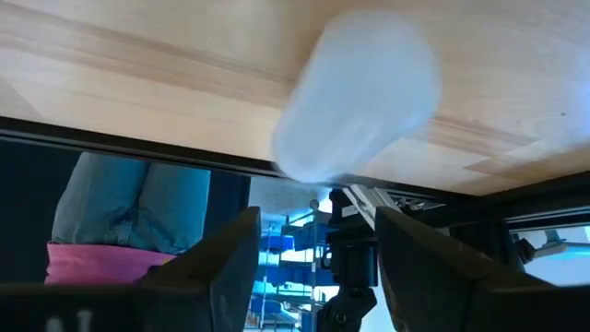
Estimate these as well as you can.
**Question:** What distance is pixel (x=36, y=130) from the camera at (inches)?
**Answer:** around 7 in

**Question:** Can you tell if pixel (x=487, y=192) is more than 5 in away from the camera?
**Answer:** yes

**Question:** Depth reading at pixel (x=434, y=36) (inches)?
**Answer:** around 3 in

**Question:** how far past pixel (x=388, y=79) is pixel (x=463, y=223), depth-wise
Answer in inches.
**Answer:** around 6 in

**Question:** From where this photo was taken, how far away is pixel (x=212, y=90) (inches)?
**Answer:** around 5 in

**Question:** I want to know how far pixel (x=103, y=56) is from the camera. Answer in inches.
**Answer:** around 4 in

